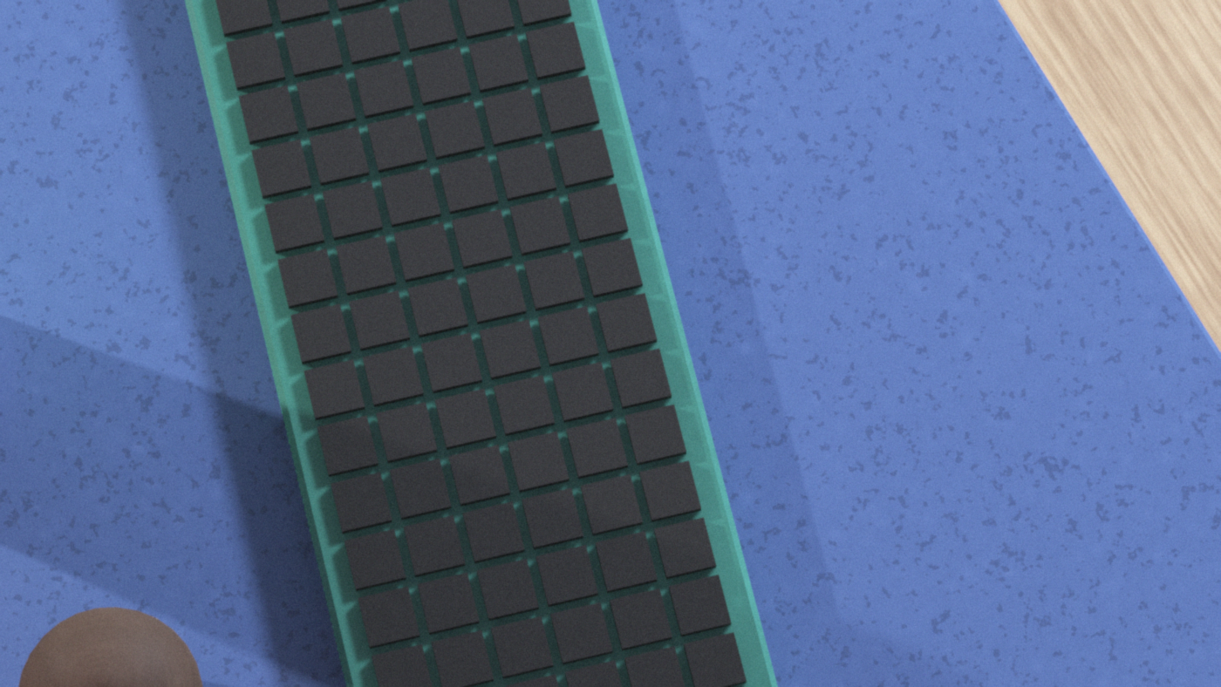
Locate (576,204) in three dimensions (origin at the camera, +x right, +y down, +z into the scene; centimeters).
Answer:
(-1.1, -4.4, 146.0)

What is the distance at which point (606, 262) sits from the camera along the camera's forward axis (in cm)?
145.5

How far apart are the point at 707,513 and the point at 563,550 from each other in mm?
47

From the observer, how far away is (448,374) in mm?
1443

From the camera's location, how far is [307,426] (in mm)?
1440

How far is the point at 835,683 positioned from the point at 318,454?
0.177 m

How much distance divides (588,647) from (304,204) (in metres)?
0.171

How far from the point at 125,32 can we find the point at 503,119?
130 millimetres

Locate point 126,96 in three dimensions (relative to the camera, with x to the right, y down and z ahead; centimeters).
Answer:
(-15.8, -8.0, 148.6)

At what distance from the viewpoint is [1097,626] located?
4.726 ft

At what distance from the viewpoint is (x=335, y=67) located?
147.4 cm

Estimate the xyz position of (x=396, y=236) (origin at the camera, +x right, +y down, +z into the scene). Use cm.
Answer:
(-6.8, -3.4, 145.6)

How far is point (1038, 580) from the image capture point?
1.444 meters

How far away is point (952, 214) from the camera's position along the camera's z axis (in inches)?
58.28

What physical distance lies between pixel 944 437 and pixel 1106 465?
5.2 cm

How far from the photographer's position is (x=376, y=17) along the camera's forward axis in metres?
1.478

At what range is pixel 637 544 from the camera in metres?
1.427

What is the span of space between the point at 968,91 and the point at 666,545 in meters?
0.188
